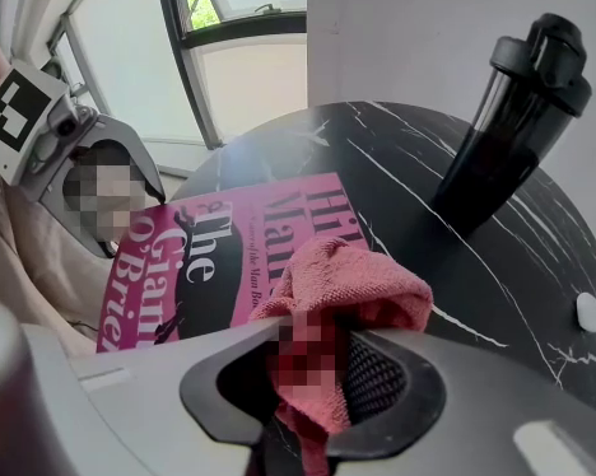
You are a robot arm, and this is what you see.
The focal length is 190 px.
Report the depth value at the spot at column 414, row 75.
44.1 centimeters.

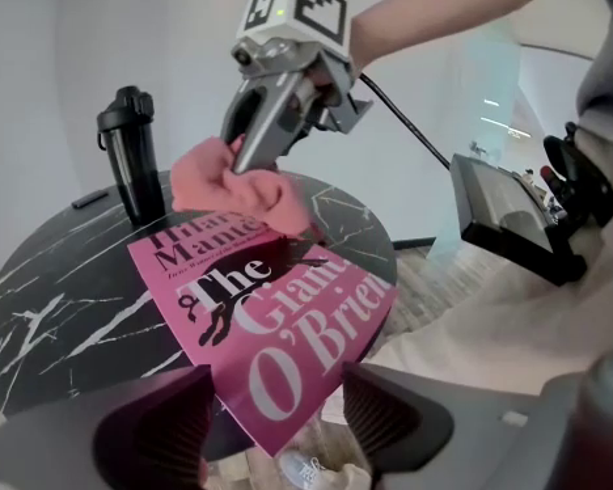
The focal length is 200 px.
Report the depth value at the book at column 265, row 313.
13.4 centimeters.

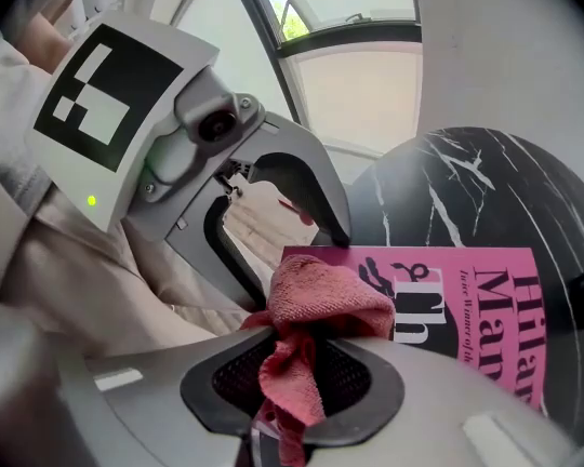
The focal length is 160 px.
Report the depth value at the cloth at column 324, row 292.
9.1 centimeters.

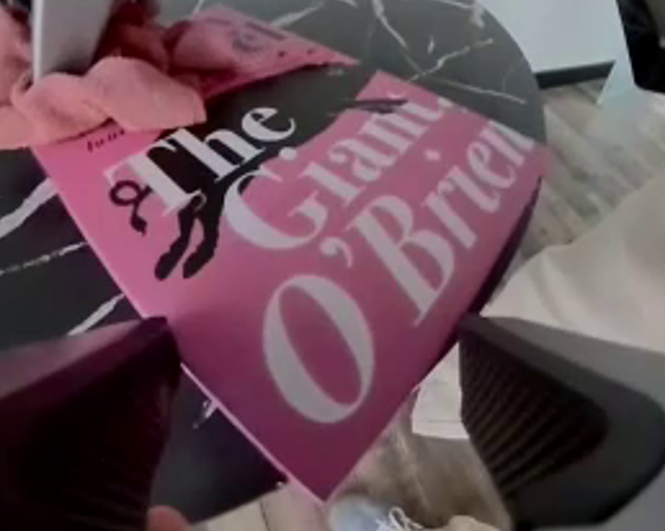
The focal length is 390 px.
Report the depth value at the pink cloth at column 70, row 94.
12.7 centimeters.

